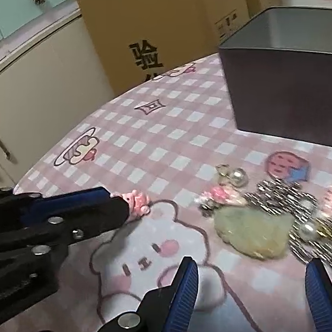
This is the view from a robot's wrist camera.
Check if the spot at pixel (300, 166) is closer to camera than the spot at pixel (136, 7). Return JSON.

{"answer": true}

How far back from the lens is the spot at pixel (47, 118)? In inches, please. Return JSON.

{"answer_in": 35.9}

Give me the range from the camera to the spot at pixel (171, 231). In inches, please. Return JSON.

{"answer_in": 6.7}

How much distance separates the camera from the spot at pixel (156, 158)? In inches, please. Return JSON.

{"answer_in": 8.8}

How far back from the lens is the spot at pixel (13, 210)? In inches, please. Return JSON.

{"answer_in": 6.0}

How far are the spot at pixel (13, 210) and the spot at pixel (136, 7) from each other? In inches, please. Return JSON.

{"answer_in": 30.6}

